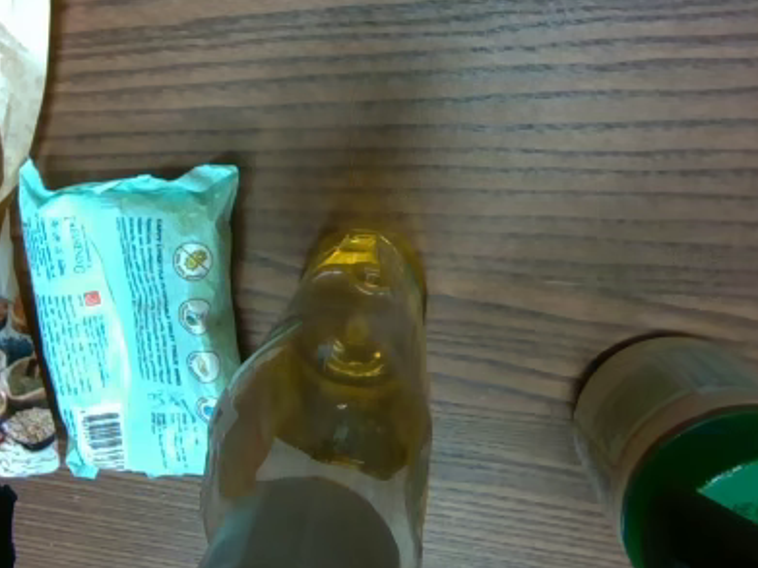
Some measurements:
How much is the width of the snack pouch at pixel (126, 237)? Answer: 7.0 cm
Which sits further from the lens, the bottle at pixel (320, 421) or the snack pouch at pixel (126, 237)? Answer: The snack pouch
